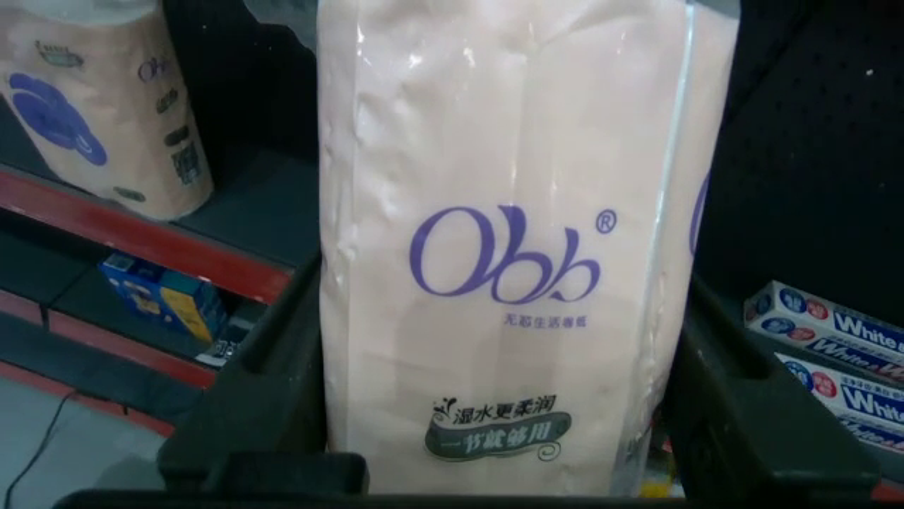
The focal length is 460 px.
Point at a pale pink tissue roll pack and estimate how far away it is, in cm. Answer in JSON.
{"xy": [523, 112], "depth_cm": 6.7}
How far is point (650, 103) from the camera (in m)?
0.070
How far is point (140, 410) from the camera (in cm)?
103.3
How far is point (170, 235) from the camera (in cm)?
43.0
